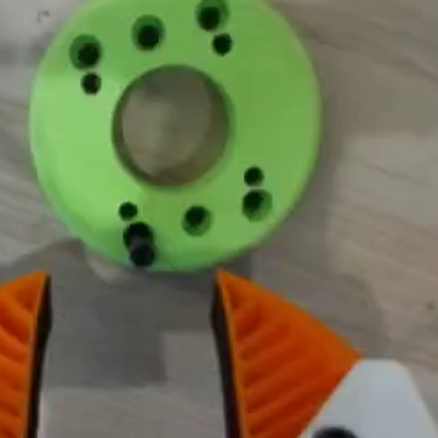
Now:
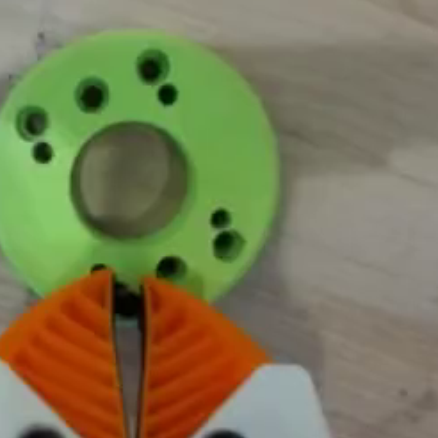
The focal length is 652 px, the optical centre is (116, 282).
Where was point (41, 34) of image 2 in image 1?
out of view
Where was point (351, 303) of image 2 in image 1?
[376, 214]
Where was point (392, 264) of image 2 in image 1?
[419, 173]
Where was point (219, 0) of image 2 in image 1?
out of view
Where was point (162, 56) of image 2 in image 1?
moved
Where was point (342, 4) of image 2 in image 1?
out of view
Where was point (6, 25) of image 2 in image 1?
out of view
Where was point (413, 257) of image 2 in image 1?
out of view
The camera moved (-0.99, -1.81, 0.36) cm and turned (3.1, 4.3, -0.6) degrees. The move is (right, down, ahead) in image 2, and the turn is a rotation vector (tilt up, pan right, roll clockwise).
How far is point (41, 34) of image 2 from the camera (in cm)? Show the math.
Same point in image 1: out of view, so can't triangulate
Depth ≈ 21.0 cm
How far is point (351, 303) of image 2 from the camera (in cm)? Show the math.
Same point in image 1: (376, 214)
Lens distortion: small
Without the rotation = (376, 214) rotated by (-3.1, -4.3, 0.6) degrees = (320, 253)
Parallax in y = 253 − 303 = -50 px
Pixels from centre = 253 − 282 = -29 px
Depth = (focal length × move down − pixels from centre × move ahead) / parallax = (652 × (-1.81) − (-29) × 0.36) / (-50) = (-1180.12 − (-10.44)) / (-50) = -1169.68 / (-50) = 23.4 cm
